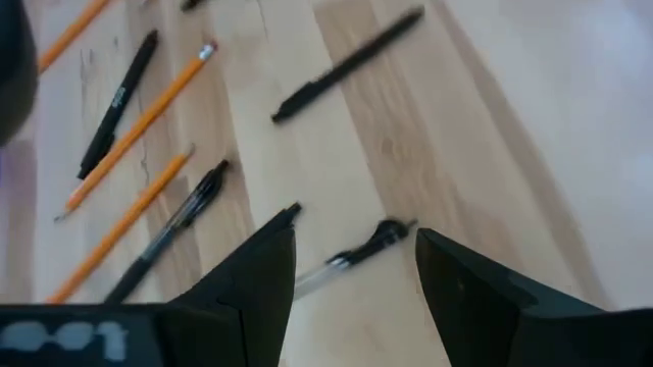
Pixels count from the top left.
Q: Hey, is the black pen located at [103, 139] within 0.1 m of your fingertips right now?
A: no
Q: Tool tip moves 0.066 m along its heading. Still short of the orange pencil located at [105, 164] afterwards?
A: yes
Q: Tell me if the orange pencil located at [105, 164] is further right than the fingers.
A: no
